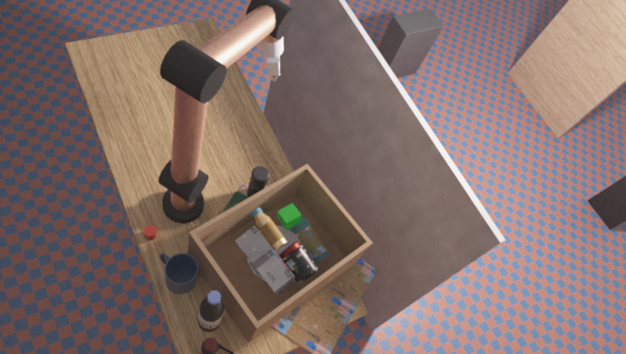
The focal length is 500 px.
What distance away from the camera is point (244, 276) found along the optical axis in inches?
56.04

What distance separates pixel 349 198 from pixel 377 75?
0.615 meters

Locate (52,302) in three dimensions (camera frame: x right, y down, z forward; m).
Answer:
(-1.074, 0.517, 2.045)

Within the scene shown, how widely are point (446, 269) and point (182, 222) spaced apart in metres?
0.859

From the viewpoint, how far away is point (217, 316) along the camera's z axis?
3.990 ft

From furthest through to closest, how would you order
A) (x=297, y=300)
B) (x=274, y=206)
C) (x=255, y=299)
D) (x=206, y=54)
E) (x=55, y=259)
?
1. (x=55, y=259)
2. (x=274, y=206)
3. (x=255, y=299)
4. (x=297, y=300)
5. (x=206, y=54)

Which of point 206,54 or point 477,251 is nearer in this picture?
point 206,54

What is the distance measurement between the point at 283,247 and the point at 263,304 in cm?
18.1

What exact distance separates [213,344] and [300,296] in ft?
0.784

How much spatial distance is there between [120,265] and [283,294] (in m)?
1.074

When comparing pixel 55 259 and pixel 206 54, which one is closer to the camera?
pixel 206 54

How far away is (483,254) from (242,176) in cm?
77.2

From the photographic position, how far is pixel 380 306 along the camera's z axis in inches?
83.95

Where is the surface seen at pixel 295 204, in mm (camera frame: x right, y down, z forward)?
(-55, 88, 1577)

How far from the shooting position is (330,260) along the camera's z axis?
1510 millimetres

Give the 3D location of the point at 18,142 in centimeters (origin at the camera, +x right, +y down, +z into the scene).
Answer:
(-139.7, -16.3, 235.2)

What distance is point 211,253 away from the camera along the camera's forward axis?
4.708 ft

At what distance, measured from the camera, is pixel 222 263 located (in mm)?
1428

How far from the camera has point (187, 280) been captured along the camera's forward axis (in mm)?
1379

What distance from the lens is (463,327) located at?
2412 millimetres

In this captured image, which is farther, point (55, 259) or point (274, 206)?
point (55, 259)

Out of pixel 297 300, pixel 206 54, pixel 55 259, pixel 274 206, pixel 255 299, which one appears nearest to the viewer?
pixel 206 54

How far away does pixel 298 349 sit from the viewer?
7.144ft
